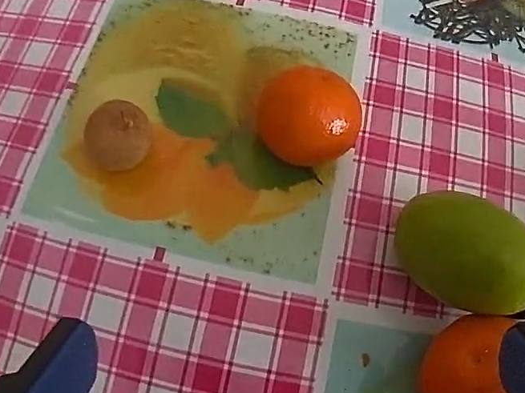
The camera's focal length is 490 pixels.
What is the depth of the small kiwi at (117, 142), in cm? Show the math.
Real size ≈ 2.5 cm
Opposite edges: (117, 99), (117, 171)
Size in the image = 171 − 99 = 72 px
Depth = focal length × real size / size in the image = 490 × 2.5 / 72 = 17.0 cm
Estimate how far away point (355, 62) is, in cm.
20.6
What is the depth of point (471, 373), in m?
0.13
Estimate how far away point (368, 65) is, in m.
0.21
